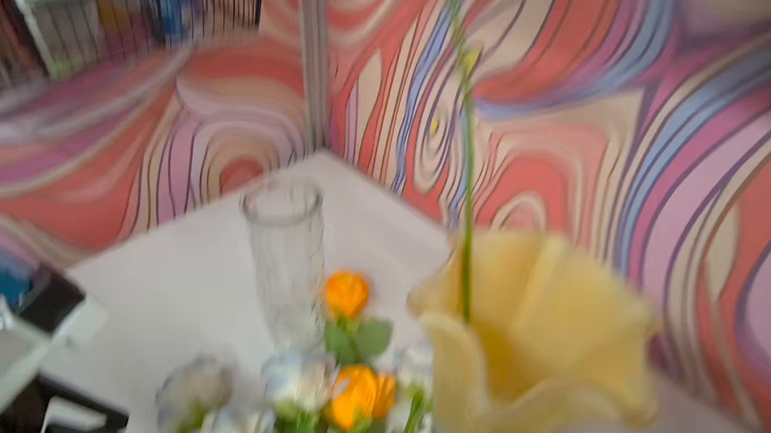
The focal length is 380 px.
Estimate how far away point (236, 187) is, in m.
0.77
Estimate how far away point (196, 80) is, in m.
0.62
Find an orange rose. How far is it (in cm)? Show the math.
Position in the image: (348, 289)
Endpoints: (345, 316), (348, 271)
Apparent size = sqrt((348 - 345)**2 + (316 - 271)**2) = 45 px
Physical size ~ 5.4 cm
Depth = focal length * physical size / apparent size = 380 * 5.4 / 45 = 45.6 cm
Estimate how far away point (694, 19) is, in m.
0.35
